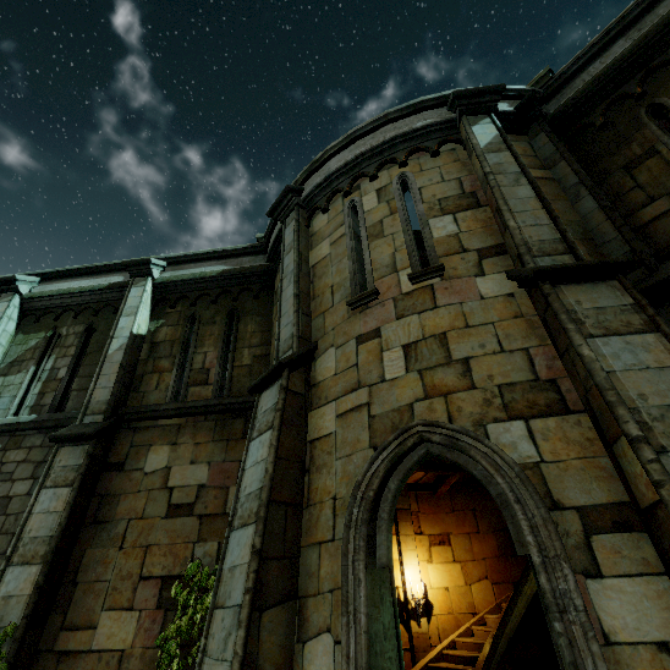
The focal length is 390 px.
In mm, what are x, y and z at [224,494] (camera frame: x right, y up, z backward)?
(-1894, -2725, -6682)

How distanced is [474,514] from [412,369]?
9.21 m

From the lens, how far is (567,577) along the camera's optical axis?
3.06m

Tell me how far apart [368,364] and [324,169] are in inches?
195

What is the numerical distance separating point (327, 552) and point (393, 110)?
765cm

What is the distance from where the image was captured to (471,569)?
36.5 feet

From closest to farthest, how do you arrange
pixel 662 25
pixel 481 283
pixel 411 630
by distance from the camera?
pixel 481 283 → pixel 662 25 → pixel 411 630

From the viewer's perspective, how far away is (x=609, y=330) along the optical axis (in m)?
3.83

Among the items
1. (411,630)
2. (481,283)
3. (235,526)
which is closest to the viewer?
(235,526)

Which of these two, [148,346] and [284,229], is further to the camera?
[148,346]

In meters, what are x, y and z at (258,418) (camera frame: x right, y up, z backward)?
(-1.12, -1.22, -5.74)

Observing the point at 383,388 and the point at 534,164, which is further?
the point at 534,164

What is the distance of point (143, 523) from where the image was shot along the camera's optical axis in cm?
652

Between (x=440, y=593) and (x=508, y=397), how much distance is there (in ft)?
30.3

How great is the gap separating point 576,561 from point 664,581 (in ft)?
1.88

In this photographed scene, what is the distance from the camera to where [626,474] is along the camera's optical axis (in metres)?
3.36

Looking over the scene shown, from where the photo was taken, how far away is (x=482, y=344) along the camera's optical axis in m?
4.69

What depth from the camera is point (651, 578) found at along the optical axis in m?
3.02

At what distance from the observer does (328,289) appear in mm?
6785

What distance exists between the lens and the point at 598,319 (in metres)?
3.94

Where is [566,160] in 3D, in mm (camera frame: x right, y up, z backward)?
(3711, 2797, -6312)

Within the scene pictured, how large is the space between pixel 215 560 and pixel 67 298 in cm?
782

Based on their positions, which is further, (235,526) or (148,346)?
(148,346)
